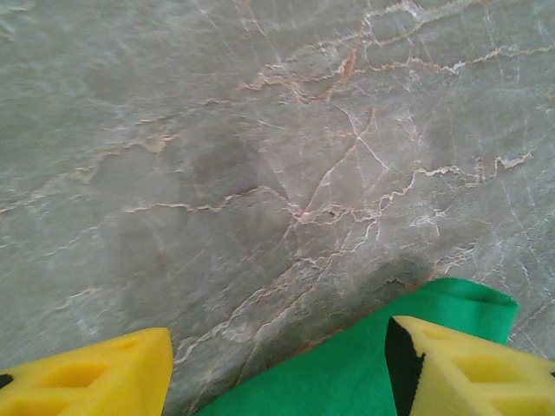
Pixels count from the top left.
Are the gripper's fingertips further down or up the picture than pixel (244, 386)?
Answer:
Up
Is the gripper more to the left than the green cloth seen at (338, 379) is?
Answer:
Yes
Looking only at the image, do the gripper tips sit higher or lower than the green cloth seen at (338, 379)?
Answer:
Higher
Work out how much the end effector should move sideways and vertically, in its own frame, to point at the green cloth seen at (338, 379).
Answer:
Right: 20 mm / down: 25 mm
